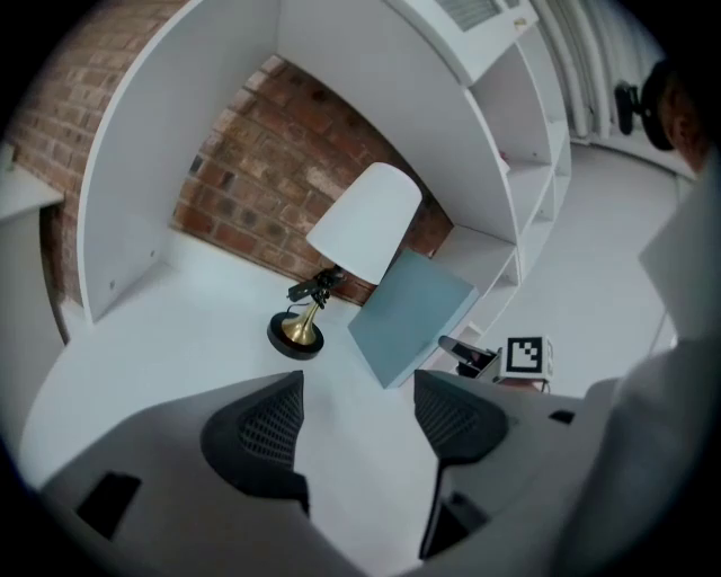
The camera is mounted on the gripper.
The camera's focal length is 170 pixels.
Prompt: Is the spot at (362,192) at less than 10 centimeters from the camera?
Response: No

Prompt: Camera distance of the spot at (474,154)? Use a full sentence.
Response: The estimated depth of the spot at (474,154) from the camera is 22.1 centimeters.

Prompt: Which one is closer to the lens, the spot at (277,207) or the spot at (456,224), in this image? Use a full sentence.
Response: Out of the spot at (277,207) and the spot at (456,224), closest to the camera is the spot at (277,207).

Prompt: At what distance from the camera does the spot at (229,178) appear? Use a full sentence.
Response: Along the camera's viewing axis, the spot at (229,178) is 30.3 centimeters out.

